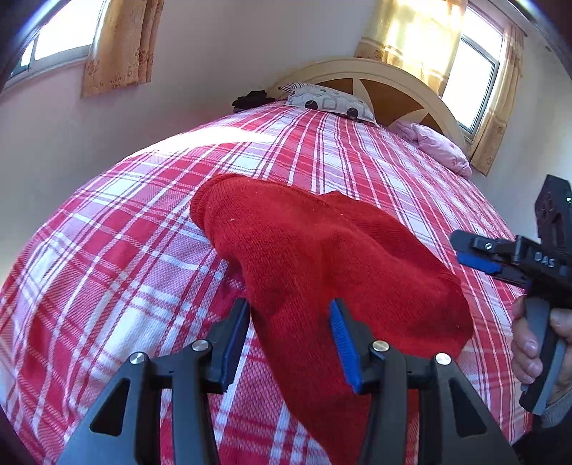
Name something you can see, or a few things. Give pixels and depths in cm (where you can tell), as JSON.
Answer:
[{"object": "red-and-white plaid bedspread", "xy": [107, 250], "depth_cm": 16.8}, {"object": "red knitted garment", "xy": [322, 258]}]

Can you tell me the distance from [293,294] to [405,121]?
1.84 meters

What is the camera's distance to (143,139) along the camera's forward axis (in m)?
1.04

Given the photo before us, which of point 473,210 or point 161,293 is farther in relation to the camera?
point 473,210

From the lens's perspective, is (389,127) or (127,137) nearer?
(127,137)

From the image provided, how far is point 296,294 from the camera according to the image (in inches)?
4.70

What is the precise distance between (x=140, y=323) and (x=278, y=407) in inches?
4.70

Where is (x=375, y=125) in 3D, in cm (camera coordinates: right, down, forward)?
(57.2, -79.2, 120.4)

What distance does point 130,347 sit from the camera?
11.9 centimetres

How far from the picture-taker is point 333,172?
1.417 feet

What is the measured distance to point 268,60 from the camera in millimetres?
1329

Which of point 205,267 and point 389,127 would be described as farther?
point 389,127

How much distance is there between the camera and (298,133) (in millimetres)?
587

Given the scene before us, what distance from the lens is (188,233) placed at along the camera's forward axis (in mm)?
214

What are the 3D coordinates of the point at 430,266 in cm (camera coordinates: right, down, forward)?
(13.8, 1.9, 18.0)

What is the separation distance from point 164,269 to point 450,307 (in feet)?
0.84

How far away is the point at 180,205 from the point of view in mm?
244

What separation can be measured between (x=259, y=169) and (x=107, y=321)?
314mm
